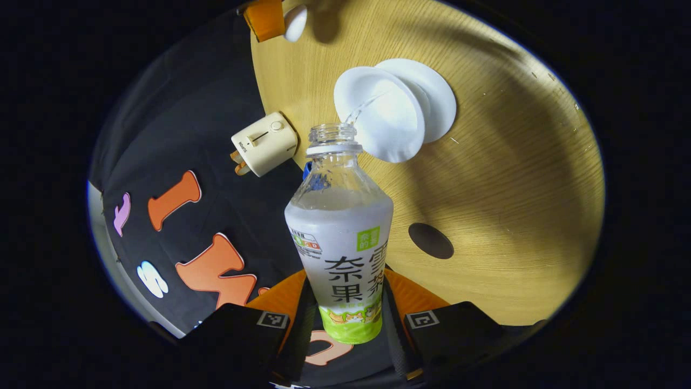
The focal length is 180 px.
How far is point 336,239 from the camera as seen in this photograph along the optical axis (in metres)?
0.075

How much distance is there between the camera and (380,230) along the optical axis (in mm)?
82

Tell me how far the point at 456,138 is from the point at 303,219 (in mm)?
169

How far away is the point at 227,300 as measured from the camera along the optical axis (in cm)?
39.7

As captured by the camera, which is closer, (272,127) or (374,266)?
(374,266)

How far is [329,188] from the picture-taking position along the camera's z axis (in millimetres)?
84

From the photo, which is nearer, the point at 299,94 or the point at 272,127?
the point at 299,94

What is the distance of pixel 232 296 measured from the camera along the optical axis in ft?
1.352

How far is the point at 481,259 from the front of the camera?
8.59 inches

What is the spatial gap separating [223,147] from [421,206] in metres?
0.800

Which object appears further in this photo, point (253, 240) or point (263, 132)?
point (253, 240)

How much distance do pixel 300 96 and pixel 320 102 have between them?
7.8 centimetres

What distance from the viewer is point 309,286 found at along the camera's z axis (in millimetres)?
109

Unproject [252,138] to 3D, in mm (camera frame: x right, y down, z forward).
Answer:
(-247, -181, 386)

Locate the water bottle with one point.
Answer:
[341,237]

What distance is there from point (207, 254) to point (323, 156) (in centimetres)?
65.2

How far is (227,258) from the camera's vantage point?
45.7cm

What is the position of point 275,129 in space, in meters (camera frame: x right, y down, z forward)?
(-0.191, -0.211, 0.403)
